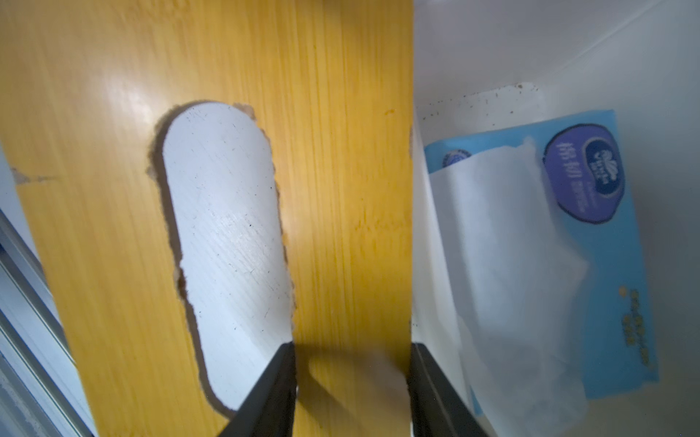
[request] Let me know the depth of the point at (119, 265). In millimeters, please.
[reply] 87 mm
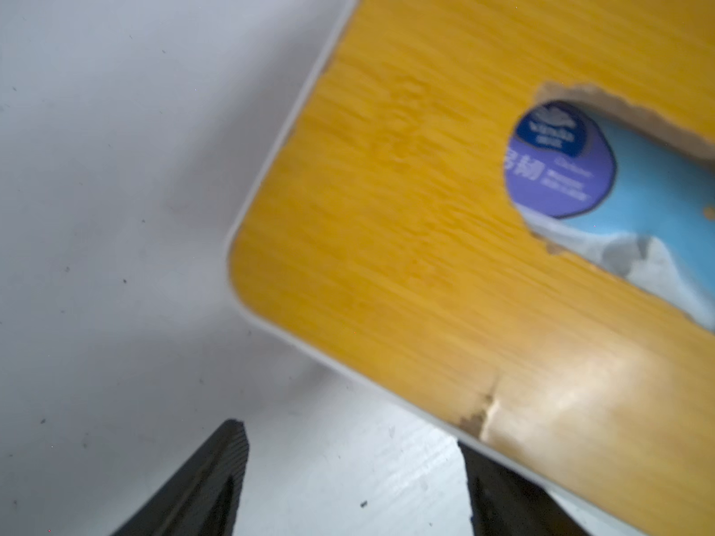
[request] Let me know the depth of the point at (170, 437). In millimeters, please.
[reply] 156 mm
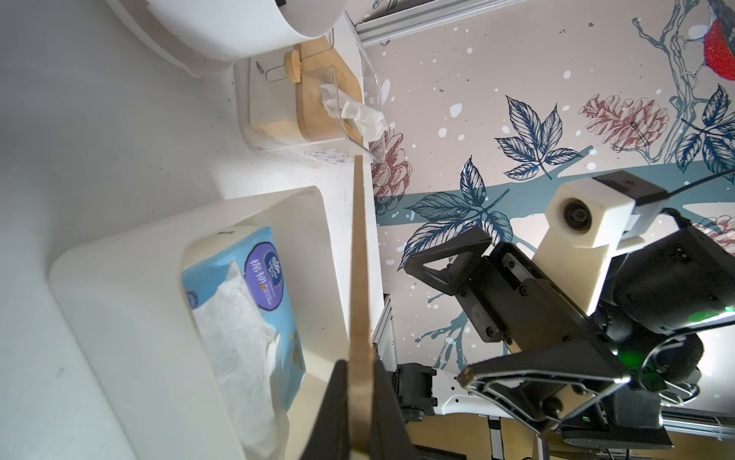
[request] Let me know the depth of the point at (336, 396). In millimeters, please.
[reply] 74 mm
